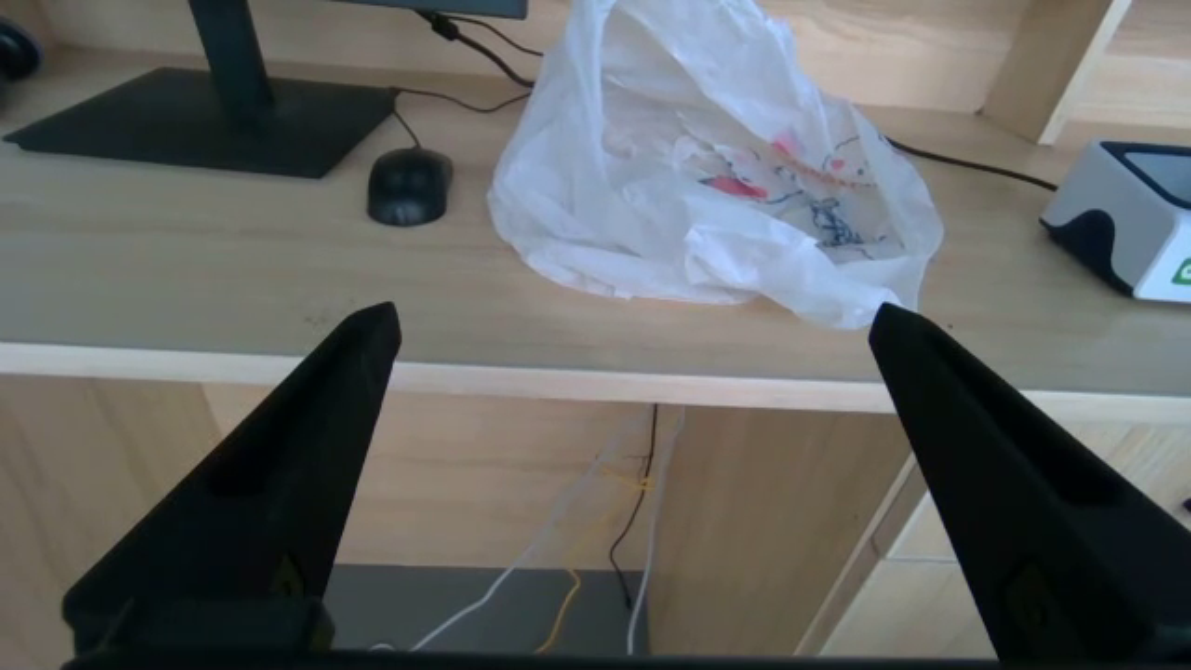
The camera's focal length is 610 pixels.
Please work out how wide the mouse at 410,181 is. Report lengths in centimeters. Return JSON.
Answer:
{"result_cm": 5.0}
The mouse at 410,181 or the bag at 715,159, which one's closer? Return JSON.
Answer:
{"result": "mouse"}
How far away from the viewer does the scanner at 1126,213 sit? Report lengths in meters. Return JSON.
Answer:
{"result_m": 0.390}
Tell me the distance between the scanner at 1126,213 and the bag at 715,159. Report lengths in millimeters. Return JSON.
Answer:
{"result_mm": 277}
